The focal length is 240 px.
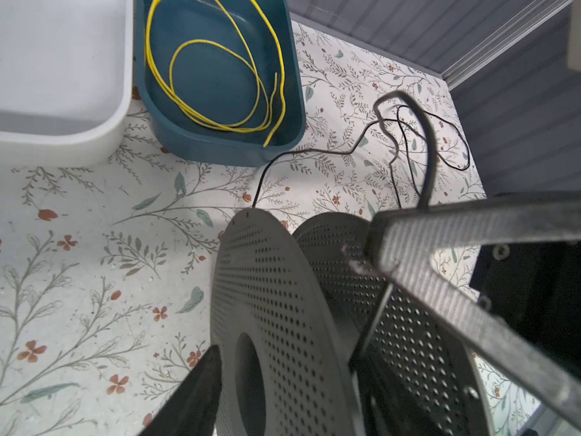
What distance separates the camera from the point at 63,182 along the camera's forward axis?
0.211 m

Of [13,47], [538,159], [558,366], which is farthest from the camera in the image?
[538,159]

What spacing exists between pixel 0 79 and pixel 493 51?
90.2cm

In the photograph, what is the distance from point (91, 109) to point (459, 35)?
756 mm

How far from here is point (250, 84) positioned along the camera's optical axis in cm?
33.2

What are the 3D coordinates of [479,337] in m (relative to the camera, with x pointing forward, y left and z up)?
(0.066, -0.051, -0.030)

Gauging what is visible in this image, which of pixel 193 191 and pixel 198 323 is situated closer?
pixel 198 323

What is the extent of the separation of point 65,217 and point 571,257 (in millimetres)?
306

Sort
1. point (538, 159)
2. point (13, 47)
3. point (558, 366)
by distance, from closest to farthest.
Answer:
point (558, 366)
point (13, 47)
point (538, 159)

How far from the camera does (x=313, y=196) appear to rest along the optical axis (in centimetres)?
33.9

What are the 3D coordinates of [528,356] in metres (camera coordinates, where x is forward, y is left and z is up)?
(0.064, -0.063, -0.034)

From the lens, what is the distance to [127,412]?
193mm

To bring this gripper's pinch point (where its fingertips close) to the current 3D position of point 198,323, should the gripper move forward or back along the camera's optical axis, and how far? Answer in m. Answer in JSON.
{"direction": "forward", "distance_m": 0.138}

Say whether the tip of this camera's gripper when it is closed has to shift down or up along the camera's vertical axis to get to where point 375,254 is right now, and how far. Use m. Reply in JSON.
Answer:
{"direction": "up", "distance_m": 0.041}

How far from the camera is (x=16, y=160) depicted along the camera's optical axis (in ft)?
0.611

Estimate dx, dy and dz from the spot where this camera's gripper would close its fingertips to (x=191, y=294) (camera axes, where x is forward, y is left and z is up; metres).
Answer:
(0.142, 0.094, -0.018)

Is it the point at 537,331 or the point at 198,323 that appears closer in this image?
the point at 537,331

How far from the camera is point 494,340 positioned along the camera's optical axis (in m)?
0.066

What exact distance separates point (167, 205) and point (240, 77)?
0.627ft

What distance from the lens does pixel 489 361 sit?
6.7cm

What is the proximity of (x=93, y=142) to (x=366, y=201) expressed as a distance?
1.110 ft

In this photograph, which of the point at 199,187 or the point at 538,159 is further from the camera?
the point at 538,159

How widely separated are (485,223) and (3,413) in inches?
11.44

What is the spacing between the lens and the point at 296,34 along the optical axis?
0.412 m

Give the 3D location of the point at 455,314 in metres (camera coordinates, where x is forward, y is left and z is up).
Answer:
(0.067, -0.045, -0.025)

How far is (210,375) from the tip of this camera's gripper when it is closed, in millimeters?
29

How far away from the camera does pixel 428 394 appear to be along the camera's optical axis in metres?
0.117
